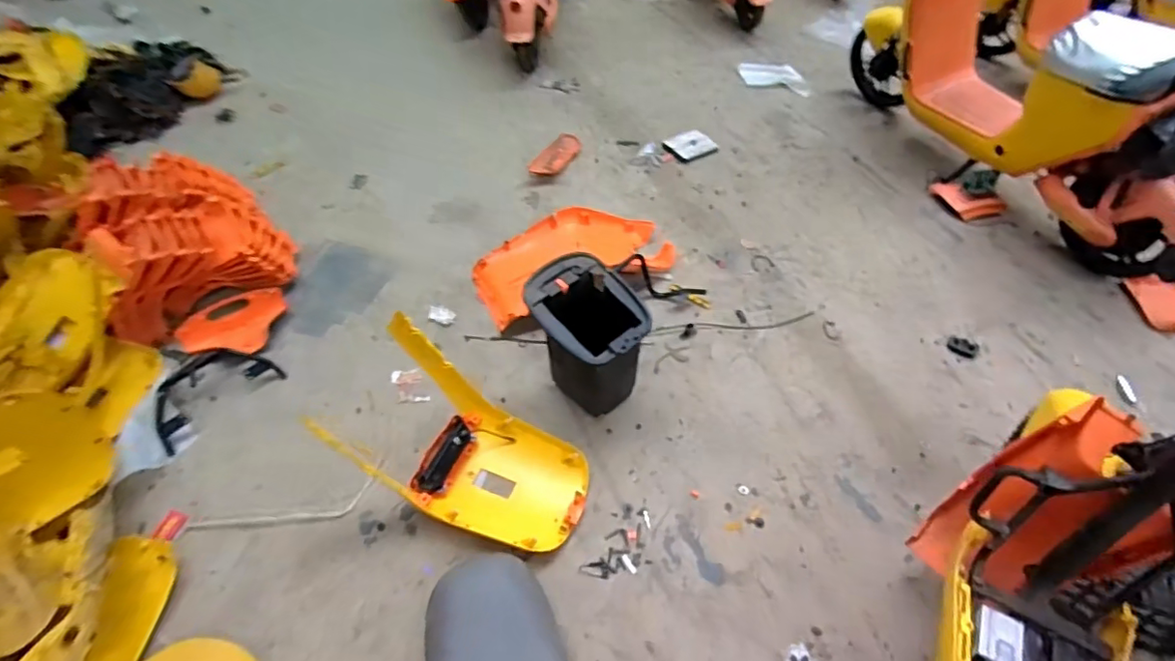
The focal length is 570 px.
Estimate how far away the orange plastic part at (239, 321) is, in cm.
157.9
